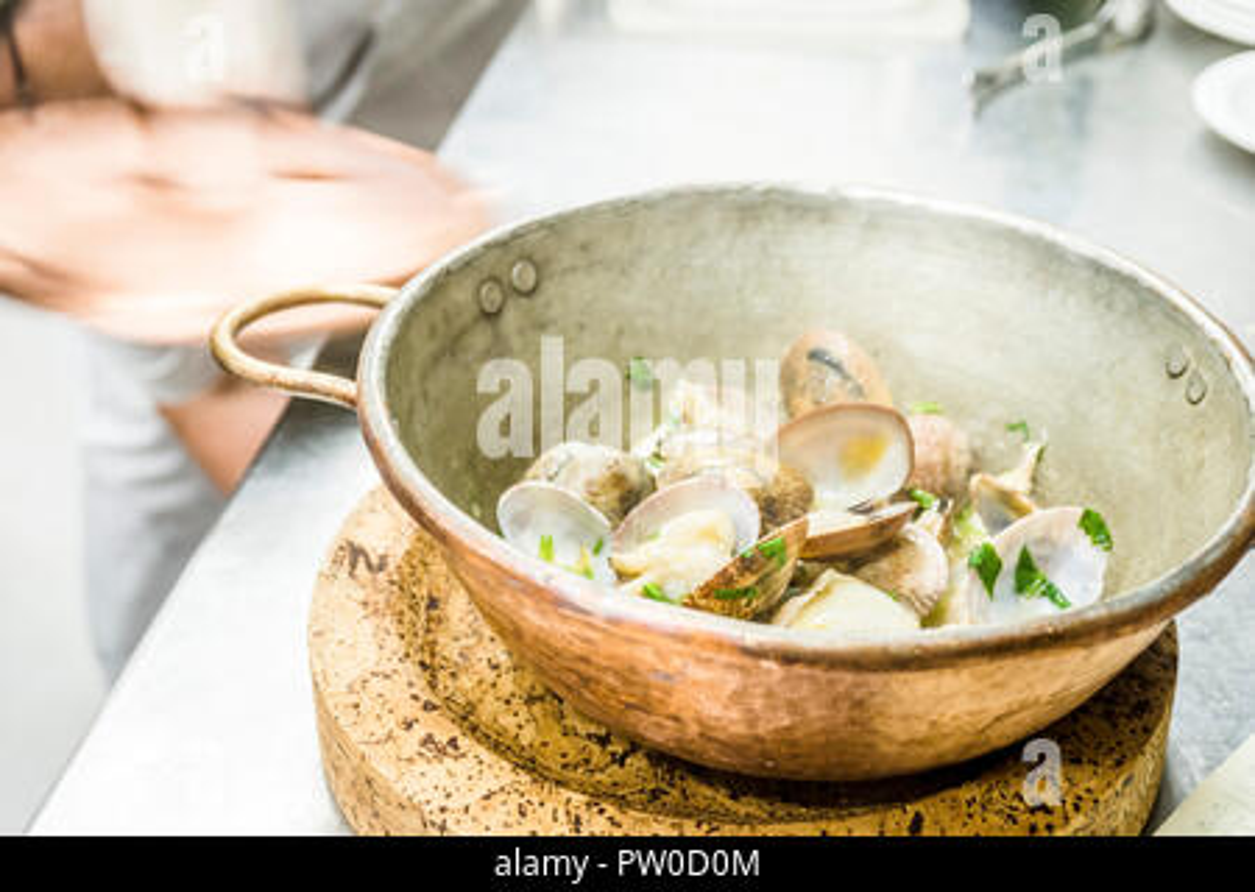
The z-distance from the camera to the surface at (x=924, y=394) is sixty-three centimetres.
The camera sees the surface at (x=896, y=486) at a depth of fifty-seven centimetres.
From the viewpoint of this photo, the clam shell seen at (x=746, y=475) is fifty-six centimetres away.
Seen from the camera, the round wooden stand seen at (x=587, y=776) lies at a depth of fifty-one centimetres.
